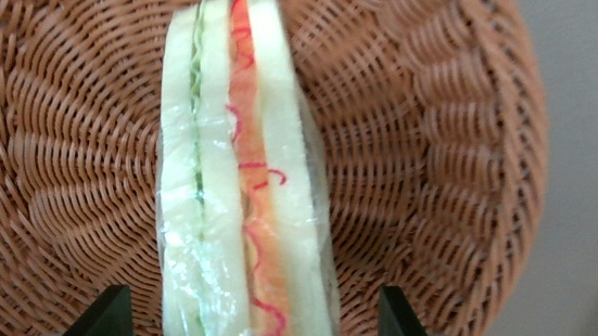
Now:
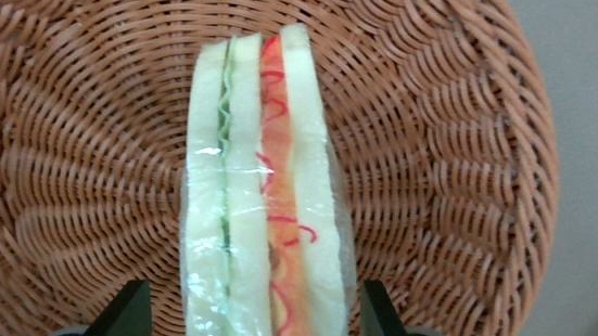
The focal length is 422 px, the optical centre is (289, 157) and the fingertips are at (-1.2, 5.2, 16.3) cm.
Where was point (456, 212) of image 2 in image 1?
[449, 160]
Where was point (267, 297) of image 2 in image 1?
[239, 240]
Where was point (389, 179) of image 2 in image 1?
[378, 132]
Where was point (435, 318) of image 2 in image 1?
[437, 269]
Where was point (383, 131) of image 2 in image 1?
[366, 83]
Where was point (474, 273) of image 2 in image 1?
[471, 219]
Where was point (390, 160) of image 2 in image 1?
[377, 113]
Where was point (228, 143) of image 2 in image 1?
[199, 99]
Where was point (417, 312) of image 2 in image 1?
[420, 266]
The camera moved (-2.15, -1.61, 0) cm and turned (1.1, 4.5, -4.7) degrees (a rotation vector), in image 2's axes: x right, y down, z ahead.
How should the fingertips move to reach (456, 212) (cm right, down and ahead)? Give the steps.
Match in image 1: (449, 160)
Lens distortion: small
Corrected for the turn = (449, 160) rotated by (-1.1, -4.5, 4.7) degrees = (411, 179)
Disparity in x = 411 - 456 = -45 px
Pixels from centre = 411 - 289 = 122 px
Depth = (focal length × move right - pixels from centre × move ahead) / disparity = (422 × (-2.15) - 122 × 0) / (-45) = (-907.3 - 0) / (-45) = -907.3 / (-45) = 20.2 cm
Right of the camera = (x - centre x) × depth / focal length = (456 - 289) × 20.2 / 422 = 8.0 cm
Down from the camera = (y - centre y) × depth / focal length = (212 - 157) × 20.2 / 422 = 2.6 cm
Offset = (right, down, depth) - fingertips = (8.0, 2.6, 20.2) - (-1.2, 5.2, 16.3) = (9.2, -2.6, 3.9) cm
Between the fingers? no
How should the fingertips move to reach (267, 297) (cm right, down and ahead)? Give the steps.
Match in image 1: (239, 240)
Lens distortion: small
Corrected for the turn = (239, 240) rotated by (-1.1, -4.5, 4.7) degrees = (198, 244)
Disparity in x = 198 - 267 = -69 px
Pixels from centre = 198 - 289 = -91 px
Depth = (focal length × move right - pixels from centre × move ahead) / disparity = (422 × (-2.15) - (-91) × 0) / (-69) = (-907.3 - 0) / (-69) = -907.3 / (-69) = 13.1 cm
Right of the camera = (x - centre x) × depth / focal length = (267 - 289) × 13.1 / 422 = -0.7 cm
Down from the camera = (y - centre y) × depth / focal length = (297 - 157) × 13.1 / 422 = 4.3 cm
Offset = (right, down, depth) - fingertips = (-0.7, 4.3, 13.1) - (-1.2, 5.2, 16.3) = (0.5, -0.9, -3.2) cm
Between the fingers? maybe
